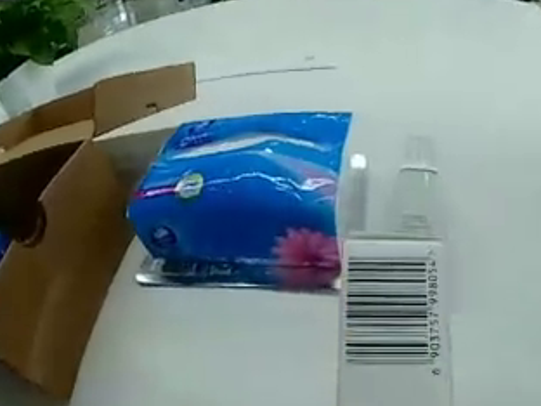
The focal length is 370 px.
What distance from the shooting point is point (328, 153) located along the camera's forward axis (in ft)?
0.67

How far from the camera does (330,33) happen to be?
54.4 centimetres

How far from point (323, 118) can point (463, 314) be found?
14.7 cm

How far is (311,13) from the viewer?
2.205ft

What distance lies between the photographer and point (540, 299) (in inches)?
6.41

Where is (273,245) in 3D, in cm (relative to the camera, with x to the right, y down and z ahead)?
(0.1, 2.3, 20.1)

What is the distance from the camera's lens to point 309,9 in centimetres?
69.8

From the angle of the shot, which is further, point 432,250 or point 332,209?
point 332,209

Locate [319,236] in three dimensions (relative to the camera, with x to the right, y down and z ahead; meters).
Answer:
(0.025, 0.017, 0.187)

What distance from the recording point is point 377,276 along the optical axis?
0.08 meters

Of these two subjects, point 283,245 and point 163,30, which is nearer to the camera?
point 283,245

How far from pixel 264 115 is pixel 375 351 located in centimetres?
19.3

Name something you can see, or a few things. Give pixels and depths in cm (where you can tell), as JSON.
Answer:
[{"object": "blue tissue pack", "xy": [245, 191], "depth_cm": 19.5}, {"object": "clear slim packet", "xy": [413, 198]}]

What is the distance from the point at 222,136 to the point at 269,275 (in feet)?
0.30

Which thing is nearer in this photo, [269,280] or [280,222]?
[280,222]

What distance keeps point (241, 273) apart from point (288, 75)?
29.5 centimetres

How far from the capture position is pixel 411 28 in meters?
0.52

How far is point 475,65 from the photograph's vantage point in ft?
1.29
